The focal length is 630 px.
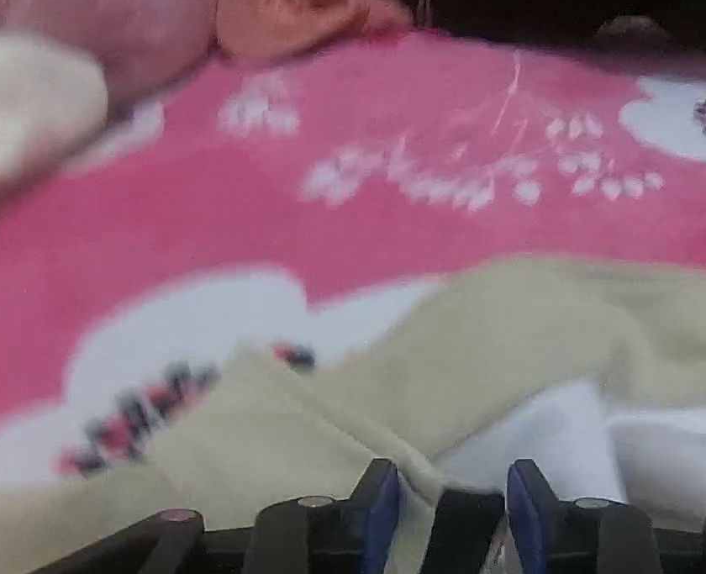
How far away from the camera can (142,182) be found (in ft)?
1.371

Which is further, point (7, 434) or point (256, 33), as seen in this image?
point (256, 33)

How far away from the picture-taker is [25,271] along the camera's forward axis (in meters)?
0.353

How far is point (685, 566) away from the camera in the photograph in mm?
75

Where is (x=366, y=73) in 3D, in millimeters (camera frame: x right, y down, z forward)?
(7, -187, 528)

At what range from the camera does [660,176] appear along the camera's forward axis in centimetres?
34.7

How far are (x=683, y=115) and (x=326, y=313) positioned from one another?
33.6 centimetres

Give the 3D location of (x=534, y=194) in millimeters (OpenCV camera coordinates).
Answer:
(100, -53, 338)

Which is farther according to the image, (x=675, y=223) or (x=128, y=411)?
(x=675, y=223)

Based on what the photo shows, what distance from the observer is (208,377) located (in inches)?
10.07

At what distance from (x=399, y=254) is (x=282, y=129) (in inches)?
7.70

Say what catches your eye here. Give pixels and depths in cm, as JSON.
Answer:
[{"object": "pink flowered blanket", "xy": [439, 213], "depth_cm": 33.1}]

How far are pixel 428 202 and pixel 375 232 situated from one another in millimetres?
39

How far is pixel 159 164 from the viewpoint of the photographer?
439mm

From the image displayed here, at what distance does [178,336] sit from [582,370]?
0.614 feet

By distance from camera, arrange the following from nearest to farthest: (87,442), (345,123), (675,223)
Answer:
(87,442) → (675,223) → (345,123)

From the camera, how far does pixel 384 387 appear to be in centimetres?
17.5

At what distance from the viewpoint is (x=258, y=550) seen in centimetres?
7.9
